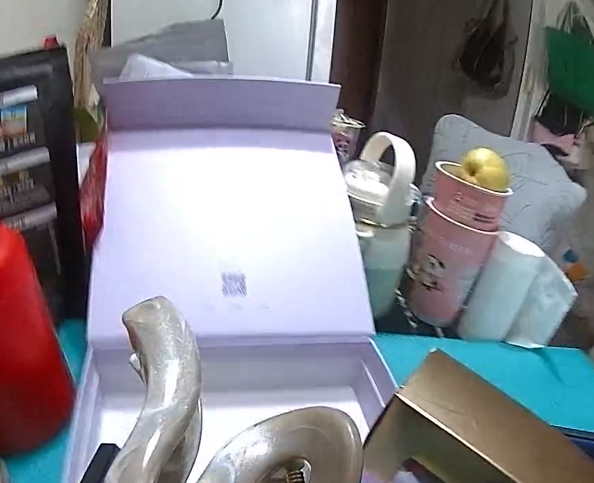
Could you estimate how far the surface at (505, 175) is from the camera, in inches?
Approx. 15.8 inches

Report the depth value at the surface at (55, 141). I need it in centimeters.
Approx. 30.2 centimeters

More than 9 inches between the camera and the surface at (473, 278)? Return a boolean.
True

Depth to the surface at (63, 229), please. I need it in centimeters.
Approx. 32.8 centimeters

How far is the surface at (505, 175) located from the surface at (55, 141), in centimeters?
Approx. 41.5 centimeters

